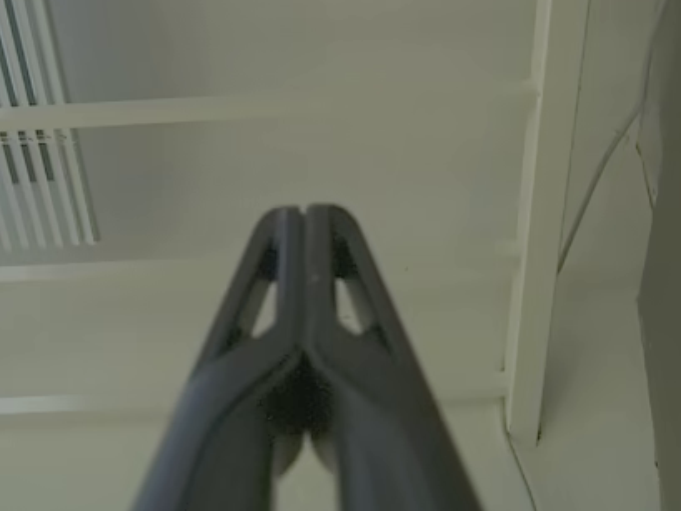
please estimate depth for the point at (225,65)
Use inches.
40.4
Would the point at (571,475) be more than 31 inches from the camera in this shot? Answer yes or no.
Yes.
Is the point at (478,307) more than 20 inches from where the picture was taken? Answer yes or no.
Yes.
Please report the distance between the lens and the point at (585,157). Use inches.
42.1
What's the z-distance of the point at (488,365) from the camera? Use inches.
41.0
